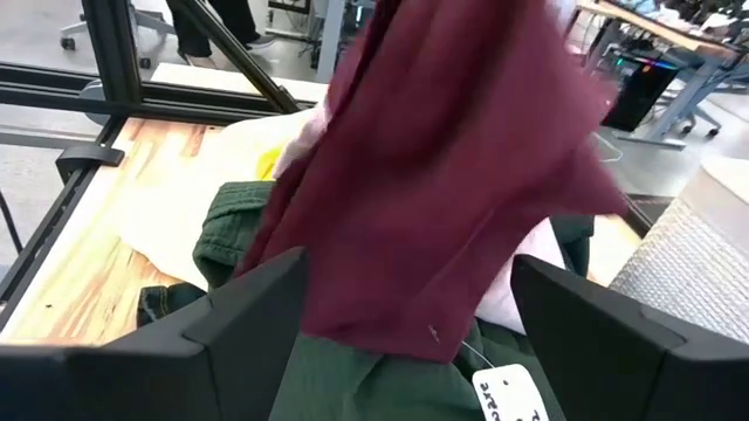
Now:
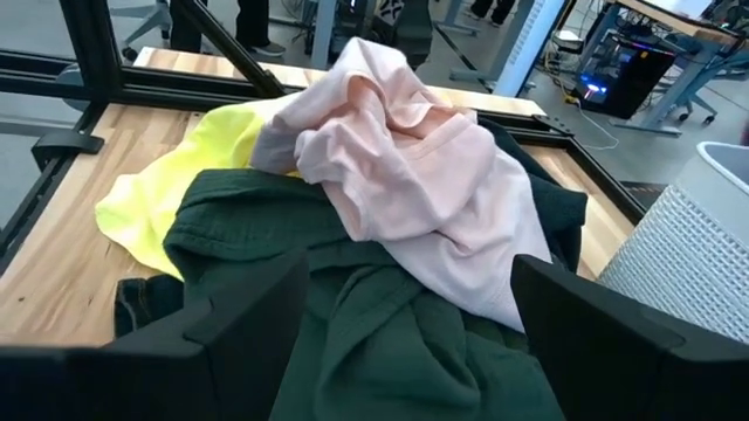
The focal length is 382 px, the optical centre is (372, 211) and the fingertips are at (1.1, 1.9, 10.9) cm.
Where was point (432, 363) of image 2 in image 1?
[452, 369]
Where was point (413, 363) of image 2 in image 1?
[434, 370]
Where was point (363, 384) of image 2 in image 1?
[385, 392]
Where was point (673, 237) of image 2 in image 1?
[681, 249]
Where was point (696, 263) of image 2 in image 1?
[706, 274]
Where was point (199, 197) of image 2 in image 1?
[224, 209]
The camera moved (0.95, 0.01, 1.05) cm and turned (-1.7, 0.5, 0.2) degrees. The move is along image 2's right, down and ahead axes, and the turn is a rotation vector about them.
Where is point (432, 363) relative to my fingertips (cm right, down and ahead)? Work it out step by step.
Match in image 1: (452, 369)
Lens distortion: small
With the camera's turn undone = (452, 369) rotated by (1.7, -0.5, -0.2) degrees = (448, 355)
Parallax in x = 448 - 432 = 16 px
Pixels from centre = 448 - 372 = 76 px
Depth = (focal length * move right - pixels from centre * move ahead) / parallax = (382 * 0.95 - 76 * 1.05) / 16 = (362.9 - 79.8) / 16 = 283.1 / 16 = 17.7 cm
Right of the camera = (x - centre x) * depth / focal length = (432 - 372) * 17.7 / 382 = 2.8 cm
Down from the camera = (y - centre y) * depth / focal length = (363 - 211) * 17.7 / 382 = 7.0 cm
Offset = (right, down, depth) - fingertips = (2.8, 7.0, 17.7) - (1.1, 1.9, 10.9) = (1.7, 5.1, 6.8) cm
Between the fingers? no
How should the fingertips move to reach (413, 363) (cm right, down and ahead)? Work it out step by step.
Match in image 1: (434, 370)
Lens distortion: small
With the camera's turn undone = (434, 370) rotated by (1.7, -0.5, -0.2) degrees = (430, 356)
Parallax in x = 430 - 413 = 17 px
Pixels from centre = 430 - 372 = 58 px
Depth = (focal length * move right - pixels from centre * move ahead) / parallax = (382 * 0.95 - 58 * 1.05) / 17 = (362.9 - 60.9) / 17 = 302 / 17 = 17.8 cm
Right of the camera = (x - centre x) * depth / focal length = (413 - 372) * 17.8 / 382 = 1.9 cm
Down from the camera = (y - centre y) * depth / focal length = (363 - 211) * 17.8 / 382 = 7.1 cm
Offset = (right, down, depth) - fingertips = (1.9, 7.1, 17.8) - (1.1, 1.9, 10.9) = (0.8, 5.2, 6.9) cm
Between the fingers? no
